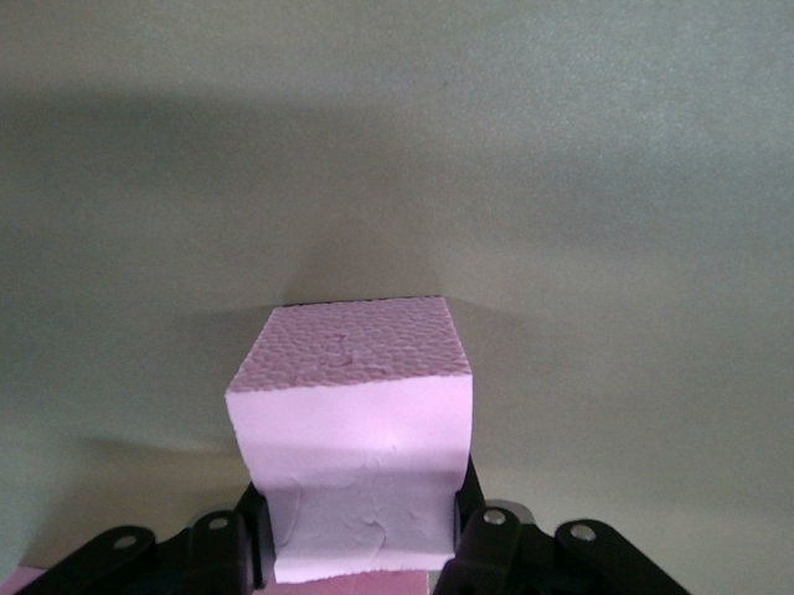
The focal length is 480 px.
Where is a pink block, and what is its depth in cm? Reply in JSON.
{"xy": [349, 397], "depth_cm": 11.6}
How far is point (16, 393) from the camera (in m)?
0.184
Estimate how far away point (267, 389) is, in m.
0.115
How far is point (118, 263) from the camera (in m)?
0.165
